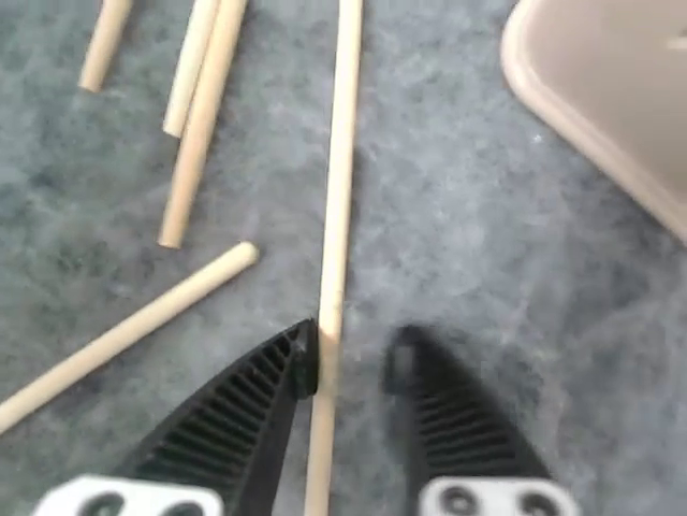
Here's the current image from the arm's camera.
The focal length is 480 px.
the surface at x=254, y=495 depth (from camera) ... 8 cm
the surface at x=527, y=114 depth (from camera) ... 13 cm
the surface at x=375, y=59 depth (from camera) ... 12 cm
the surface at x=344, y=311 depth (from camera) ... 12 cm
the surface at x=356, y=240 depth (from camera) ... 12 cm
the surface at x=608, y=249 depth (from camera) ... 13 cm
